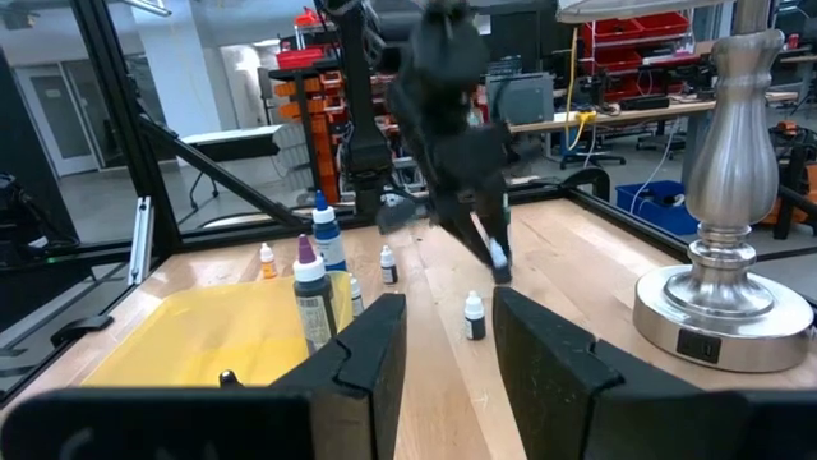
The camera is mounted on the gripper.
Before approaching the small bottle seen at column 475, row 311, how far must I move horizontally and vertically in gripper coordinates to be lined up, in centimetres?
It's 5.1 cm to the right and 15.3 cm down in the gripper's frame.

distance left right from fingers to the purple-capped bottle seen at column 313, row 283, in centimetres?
Should be 9.5 cm to the left.

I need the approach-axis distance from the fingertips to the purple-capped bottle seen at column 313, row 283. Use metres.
0.221 m more.

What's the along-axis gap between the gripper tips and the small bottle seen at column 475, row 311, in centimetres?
It's 24.6 cm.

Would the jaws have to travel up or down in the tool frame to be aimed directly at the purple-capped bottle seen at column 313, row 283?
Shift down.

